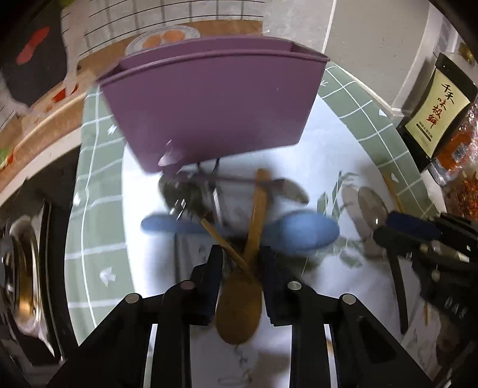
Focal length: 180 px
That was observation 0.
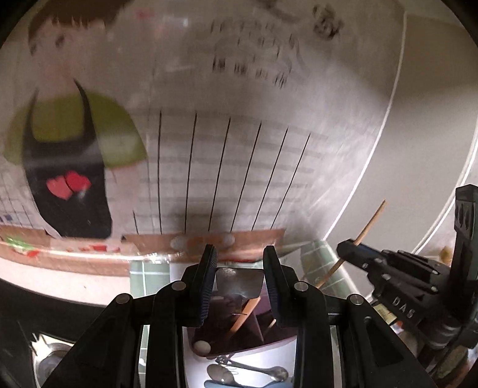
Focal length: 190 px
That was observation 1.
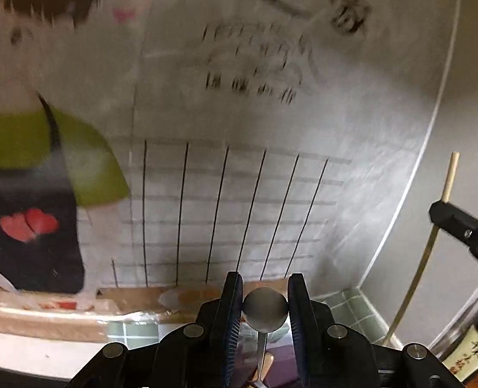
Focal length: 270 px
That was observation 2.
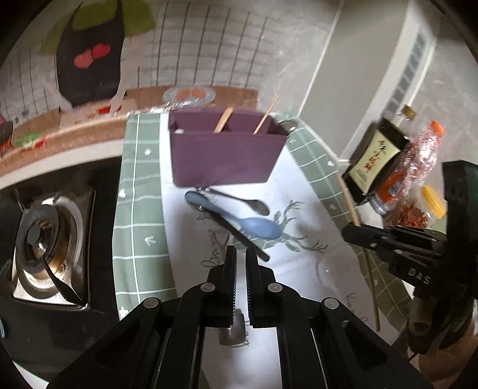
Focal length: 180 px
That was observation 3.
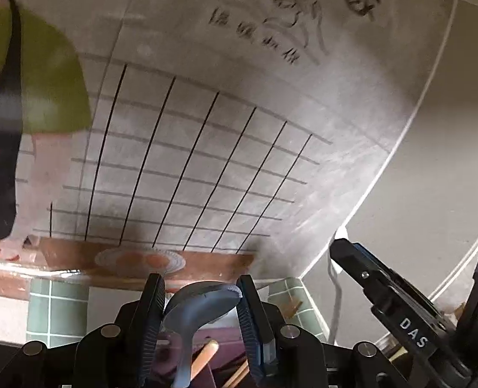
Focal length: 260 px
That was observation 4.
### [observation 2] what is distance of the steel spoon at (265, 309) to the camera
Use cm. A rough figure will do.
11 cm

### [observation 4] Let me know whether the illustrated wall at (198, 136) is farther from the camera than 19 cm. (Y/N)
Y

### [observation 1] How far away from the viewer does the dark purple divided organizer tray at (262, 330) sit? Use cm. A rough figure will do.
22 cm

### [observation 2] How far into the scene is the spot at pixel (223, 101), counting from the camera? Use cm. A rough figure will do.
24 cm

